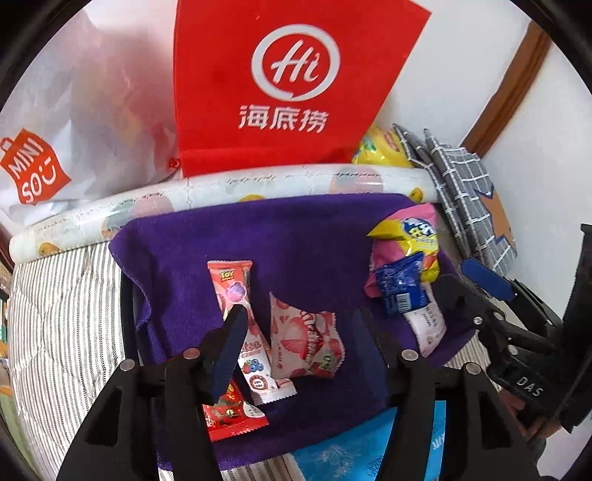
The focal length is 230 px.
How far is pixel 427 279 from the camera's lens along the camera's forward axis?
0.766 feet

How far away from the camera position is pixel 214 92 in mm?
161

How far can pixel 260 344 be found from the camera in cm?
15.2

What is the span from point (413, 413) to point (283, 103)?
0.249m

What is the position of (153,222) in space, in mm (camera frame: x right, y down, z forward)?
(-132, -26, 172)

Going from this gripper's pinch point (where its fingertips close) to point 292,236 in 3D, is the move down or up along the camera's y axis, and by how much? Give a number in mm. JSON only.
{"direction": "up", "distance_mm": 51}

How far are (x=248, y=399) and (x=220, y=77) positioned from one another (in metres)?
0.271

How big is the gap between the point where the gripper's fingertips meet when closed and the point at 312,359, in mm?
49

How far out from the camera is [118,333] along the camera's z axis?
0.472 ft

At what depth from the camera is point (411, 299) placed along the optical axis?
19.7 cm

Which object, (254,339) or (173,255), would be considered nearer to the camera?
(254,339)

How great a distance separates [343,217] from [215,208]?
0.459 feet

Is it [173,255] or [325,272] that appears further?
[325,272]

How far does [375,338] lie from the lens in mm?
86

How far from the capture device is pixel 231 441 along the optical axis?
0.115 metres

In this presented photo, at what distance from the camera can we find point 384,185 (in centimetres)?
27.3

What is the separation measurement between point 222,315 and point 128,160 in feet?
0.597

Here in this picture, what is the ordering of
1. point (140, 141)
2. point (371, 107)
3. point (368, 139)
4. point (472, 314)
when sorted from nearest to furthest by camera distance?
point (472, 314) < point (140, 141) < point (371, 107) < point (368, 139)

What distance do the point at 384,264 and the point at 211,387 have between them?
0.193 metres

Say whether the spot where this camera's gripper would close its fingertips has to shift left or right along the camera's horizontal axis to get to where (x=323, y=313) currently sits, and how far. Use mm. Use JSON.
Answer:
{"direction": "right", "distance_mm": 20}

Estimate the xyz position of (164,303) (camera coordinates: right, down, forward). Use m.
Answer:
(-0.117, 0.044, 0.166)

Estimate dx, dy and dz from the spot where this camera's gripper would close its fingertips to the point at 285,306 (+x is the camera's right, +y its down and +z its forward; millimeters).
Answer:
(-12, 7, 42)

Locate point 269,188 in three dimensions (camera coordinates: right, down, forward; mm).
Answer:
(-31, -62, 215)

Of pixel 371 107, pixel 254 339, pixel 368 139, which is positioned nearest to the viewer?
pixel 254 339

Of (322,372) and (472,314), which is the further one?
(322,372)

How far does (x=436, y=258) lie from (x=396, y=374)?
0.219 meters

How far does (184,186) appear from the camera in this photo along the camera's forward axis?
0.608 feet
